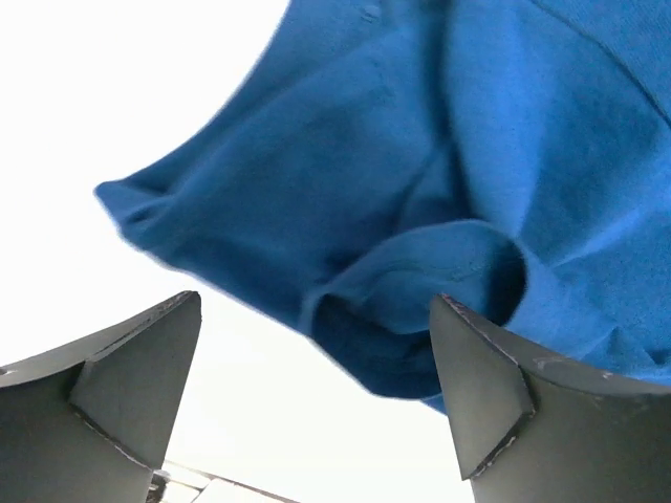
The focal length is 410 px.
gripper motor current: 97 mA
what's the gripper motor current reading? The gripper motor current reads 97 mA.
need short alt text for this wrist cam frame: Gripper over crumpled blue cloth
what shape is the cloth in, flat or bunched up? It's bunched up, with loose folds and a raised, curled-over edge.
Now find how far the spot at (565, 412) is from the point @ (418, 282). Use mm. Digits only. 106
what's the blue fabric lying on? a white surface
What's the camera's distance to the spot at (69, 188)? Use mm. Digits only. 174
